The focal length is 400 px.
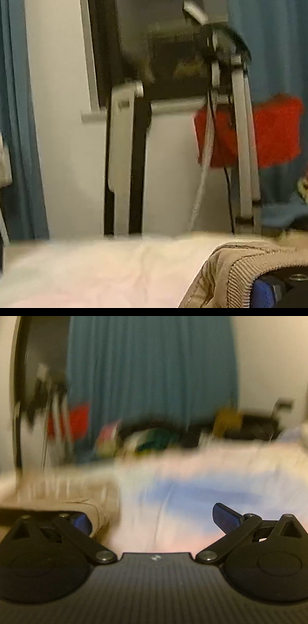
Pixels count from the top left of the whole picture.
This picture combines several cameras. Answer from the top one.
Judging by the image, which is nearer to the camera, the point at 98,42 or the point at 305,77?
the point at 305,77

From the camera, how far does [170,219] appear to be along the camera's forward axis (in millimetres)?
1862

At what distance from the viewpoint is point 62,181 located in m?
2.09

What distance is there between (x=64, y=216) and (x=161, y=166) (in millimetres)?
636

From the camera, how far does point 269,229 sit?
1.28m

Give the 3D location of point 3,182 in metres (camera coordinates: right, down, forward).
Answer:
(-0.709, 0.137, 1.806)

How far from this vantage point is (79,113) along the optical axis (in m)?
2.03

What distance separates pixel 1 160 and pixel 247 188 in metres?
1.17

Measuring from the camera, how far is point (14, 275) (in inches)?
21.90

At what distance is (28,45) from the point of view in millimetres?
2052

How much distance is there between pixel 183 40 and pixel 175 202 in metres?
0.78

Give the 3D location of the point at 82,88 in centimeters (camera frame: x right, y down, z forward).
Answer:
(-35.6, -33.7, 200.7)

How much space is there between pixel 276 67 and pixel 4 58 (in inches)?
54.51

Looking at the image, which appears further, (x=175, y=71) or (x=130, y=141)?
(x=175, y=71)

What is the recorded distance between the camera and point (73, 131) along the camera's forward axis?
2048 mm

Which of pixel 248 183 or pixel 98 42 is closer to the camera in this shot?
pixel 248 183

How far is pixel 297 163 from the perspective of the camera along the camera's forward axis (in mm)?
1542
